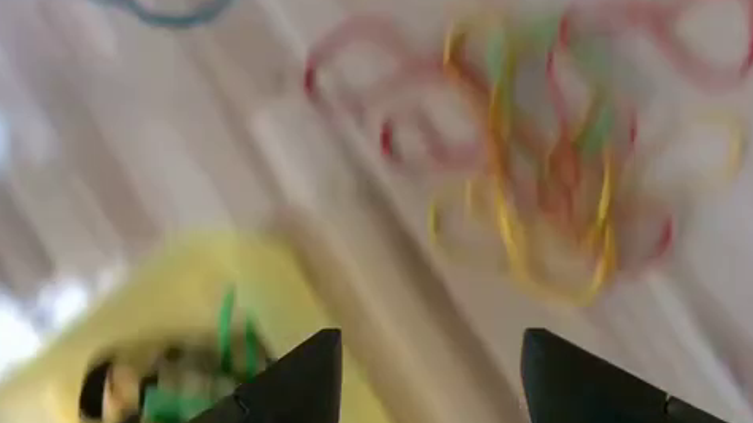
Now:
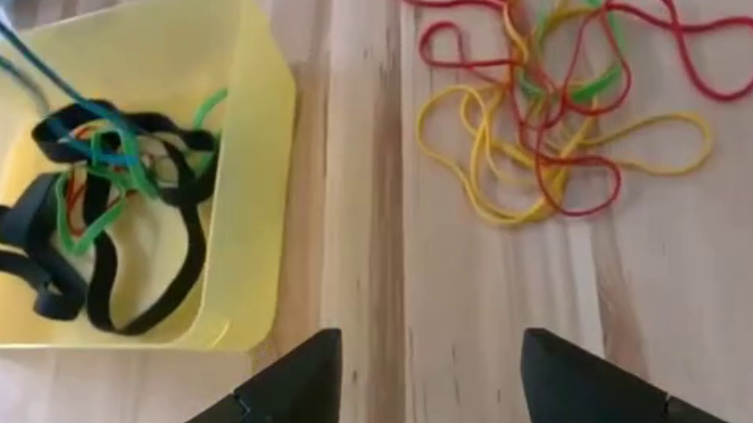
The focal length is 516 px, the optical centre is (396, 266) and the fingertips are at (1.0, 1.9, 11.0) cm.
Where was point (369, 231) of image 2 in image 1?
[454, 360]
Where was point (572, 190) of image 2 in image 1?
[625, 243]
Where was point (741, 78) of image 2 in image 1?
[736, 49]
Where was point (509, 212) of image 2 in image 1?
[578, 290]
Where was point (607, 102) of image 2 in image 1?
[620, 143]
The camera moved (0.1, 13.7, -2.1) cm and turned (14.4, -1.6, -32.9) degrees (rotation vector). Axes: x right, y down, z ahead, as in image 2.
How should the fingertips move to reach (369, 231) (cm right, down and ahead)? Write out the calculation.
Match in image 1: (454, 360)
Lens distortion: small
Without the rotation = (454, 360) rotated by (-14.4, 1.6, 32.9) degrees = (369, 520)
Disparity in y = 520 − 231 = 289 px
Pixels from centre = 520 − 266 = 254 px
Depth = (focal length × move down − pixels from centre × move ahead) ÷ disparity = (516 × 13.7 − 254 × (-2.1)) ÷ 289 = (7069.2 − (-533.4)) ÷ 289 = 7602.6 ÷ 289 = 26.3 cm
Right of the camera = (x − centre x) × depth ÷ focal length = (369 − 396) × 26.3 ÷ 516 = -1.4 cm
Down from the camera = (y − centre y) × depth ÷ focal length = (231 − 266) × 26.3 ÷ 516 = -1.8 cm
From the fingertips = (right, down, depth) − fingertips = (-1.4, -1.8, 26.3) − (1.0, 1.9, 11.0) = (-2.4, -3.7, 15.3) cm
Between the fingers? no
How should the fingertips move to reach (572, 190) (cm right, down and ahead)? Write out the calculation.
Match in image 1: (625, 243)
Lens distortion: small
Without the rotation = (625, 243) rotated by (-14.4, 1.6, 32.9) degrees = (591, 510)
Disparity in y = 510 − 190 = 320 px
Pixels from centre = 510 − 266 = 244 px
Depth = (focal length × move down − pixels from centre × move ahead) ÷ disparity = (516 × 13.7 − 244 × (-2.1)) ÷ 320 = (7069.2 − (-512.4)) ÷ 320 = 7581.6 ÷ 320 = 23.7 cm
Right of the camera = (x − centre x) × depth ÷ focal length = (572 − 396) × 23.7 ÷ 516 = 8.1 cm
Down from the camera = (y − centre y) × depth ÷ focal length = (190 − 266) × 23.7 ÷ 516 = -3.5 cm
From the fingertips = (right, down, depth) − fingertips = (8.1, -3.5, 23.7) − (1.0, 1.9, 11.0) = (7.1, -5.4, 12.7) cm
Between the fingers? no
